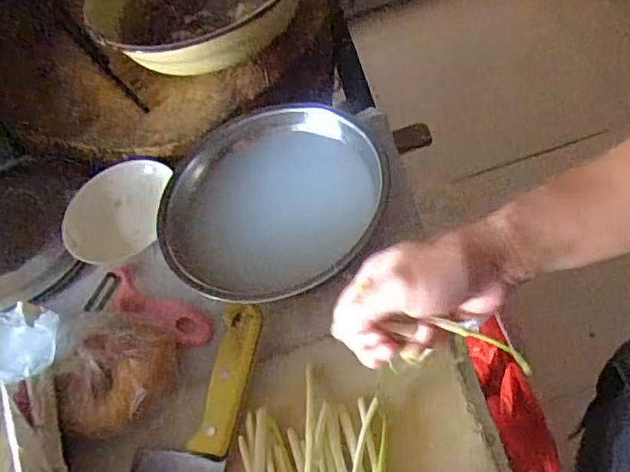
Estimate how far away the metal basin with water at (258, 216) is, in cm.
49.4
